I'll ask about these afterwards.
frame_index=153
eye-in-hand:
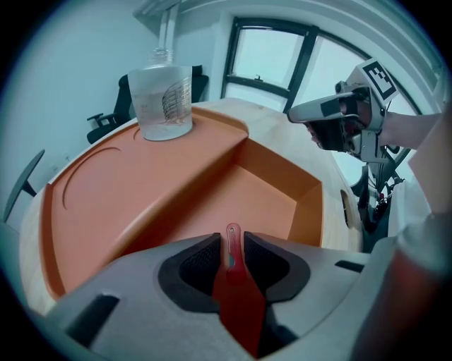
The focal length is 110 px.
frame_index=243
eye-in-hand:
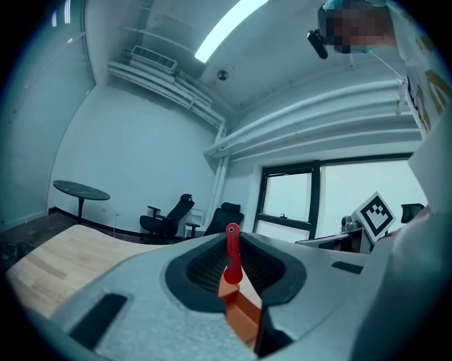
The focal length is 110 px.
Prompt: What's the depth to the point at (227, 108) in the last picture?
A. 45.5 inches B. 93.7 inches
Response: B

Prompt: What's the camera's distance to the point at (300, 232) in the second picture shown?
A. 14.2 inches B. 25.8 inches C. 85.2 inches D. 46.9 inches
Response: D

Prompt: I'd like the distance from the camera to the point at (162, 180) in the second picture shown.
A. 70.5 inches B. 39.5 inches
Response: A

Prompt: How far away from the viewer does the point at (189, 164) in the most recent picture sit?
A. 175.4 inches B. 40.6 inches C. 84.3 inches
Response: C

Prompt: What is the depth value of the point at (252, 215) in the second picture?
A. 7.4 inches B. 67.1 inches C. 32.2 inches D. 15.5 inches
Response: B

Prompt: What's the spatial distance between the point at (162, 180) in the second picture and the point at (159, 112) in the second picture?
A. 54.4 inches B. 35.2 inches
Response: A

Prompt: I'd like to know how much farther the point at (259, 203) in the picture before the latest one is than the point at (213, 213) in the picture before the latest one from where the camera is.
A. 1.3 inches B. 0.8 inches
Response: B

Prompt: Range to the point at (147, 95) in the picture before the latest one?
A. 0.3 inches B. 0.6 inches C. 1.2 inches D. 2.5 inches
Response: D

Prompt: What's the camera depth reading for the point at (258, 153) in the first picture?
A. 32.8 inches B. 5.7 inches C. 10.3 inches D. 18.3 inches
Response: B

